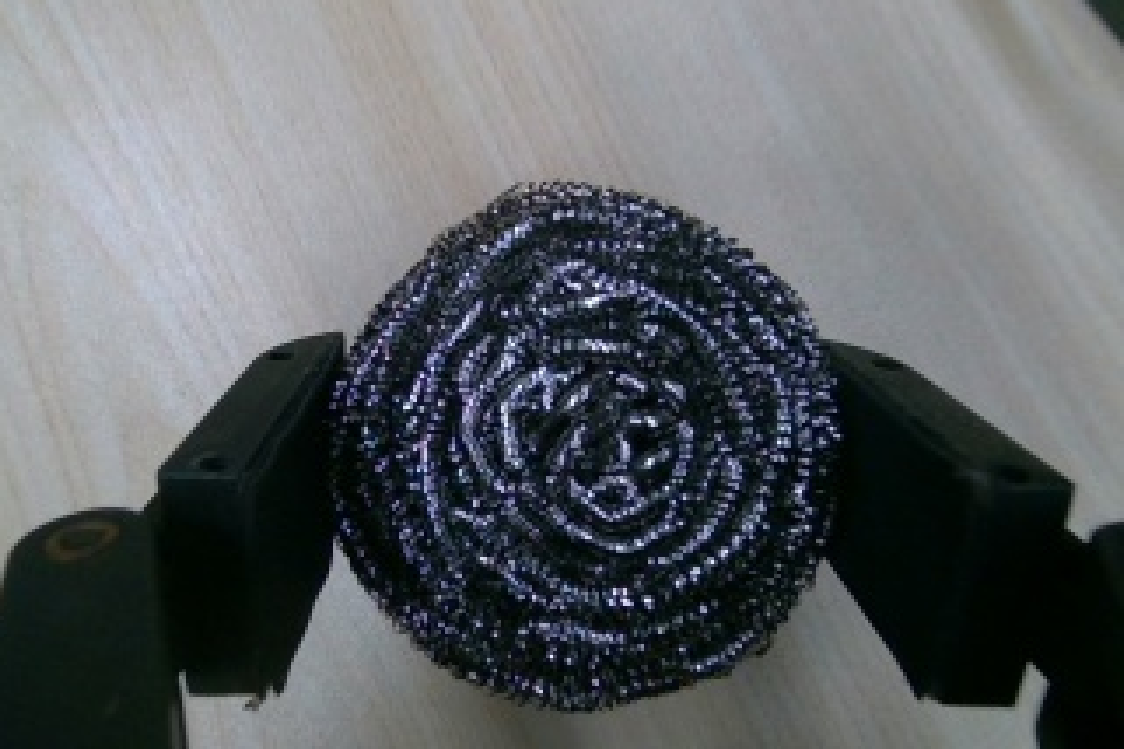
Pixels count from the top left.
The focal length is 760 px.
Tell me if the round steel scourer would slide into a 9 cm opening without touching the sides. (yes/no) Yes.
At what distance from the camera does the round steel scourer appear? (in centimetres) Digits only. 6.7
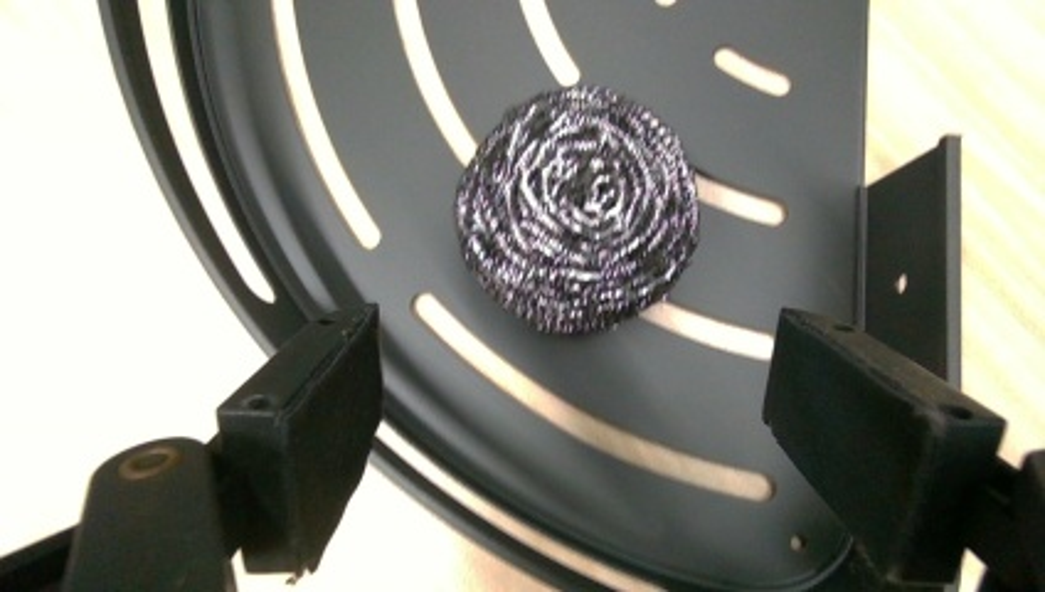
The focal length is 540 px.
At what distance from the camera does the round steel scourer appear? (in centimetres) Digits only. 12.5
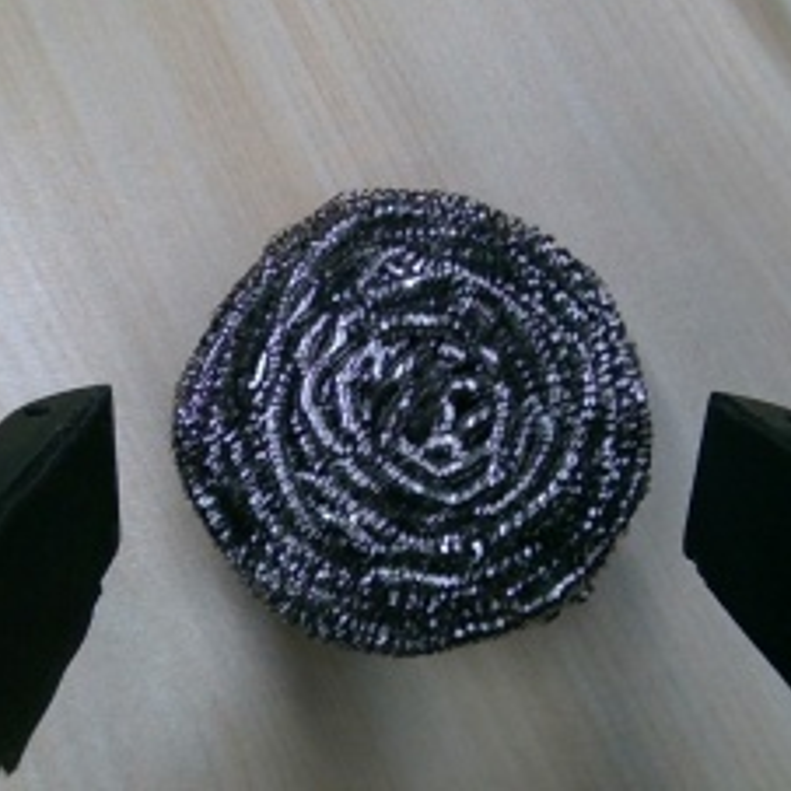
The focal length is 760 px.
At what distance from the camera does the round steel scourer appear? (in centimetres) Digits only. 8.9
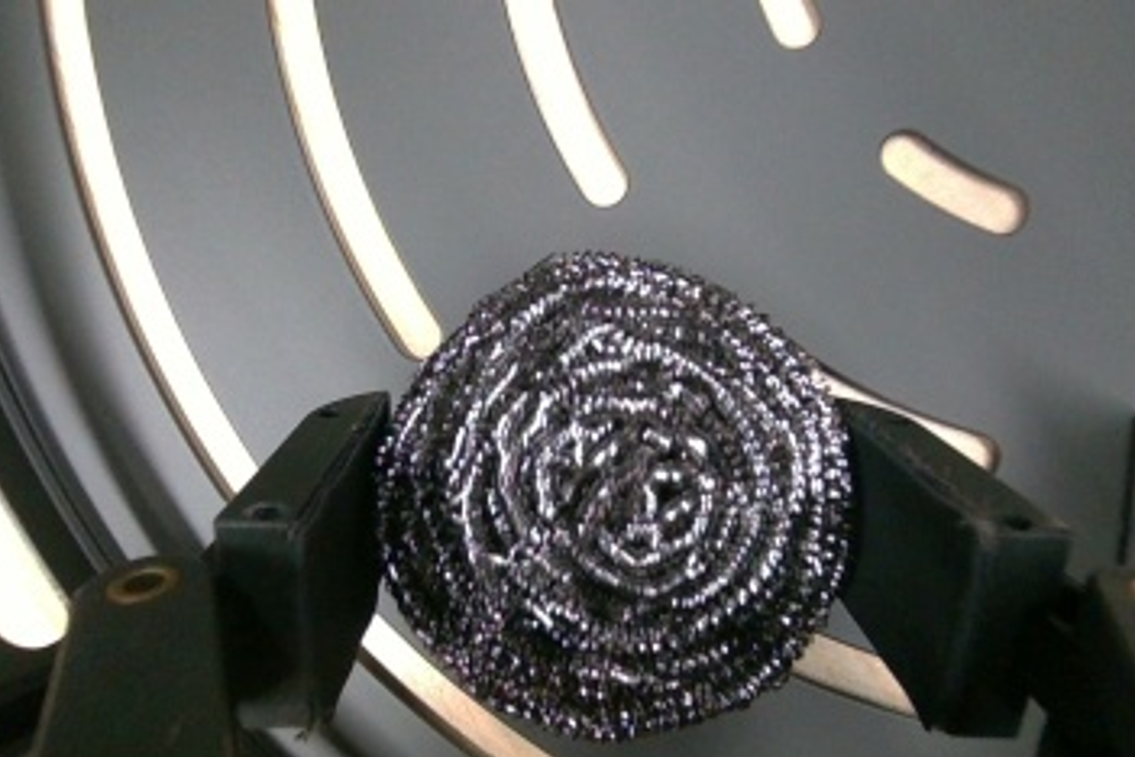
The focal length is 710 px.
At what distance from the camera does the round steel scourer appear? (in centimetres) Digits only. 6.7
